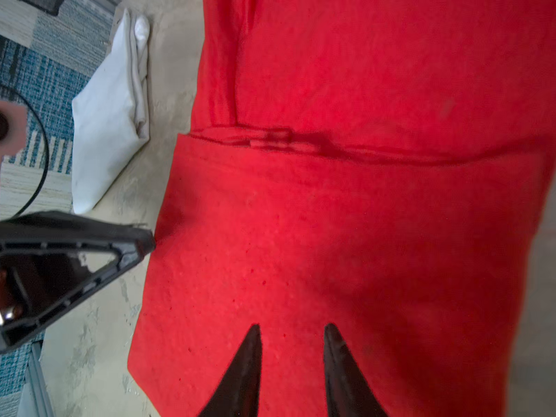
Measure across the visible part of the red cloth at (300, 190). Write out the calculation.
Real size: about 22.9 cm
Opposite edges: (172, 163), (531, 239)
Size in the image = sqrt((531 - 172)^2 + (239 - 163)^2) = 367 px
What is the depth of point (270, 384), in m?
0.134
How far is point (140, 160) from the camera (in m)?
0.309
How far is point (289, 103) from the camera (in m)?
0.147
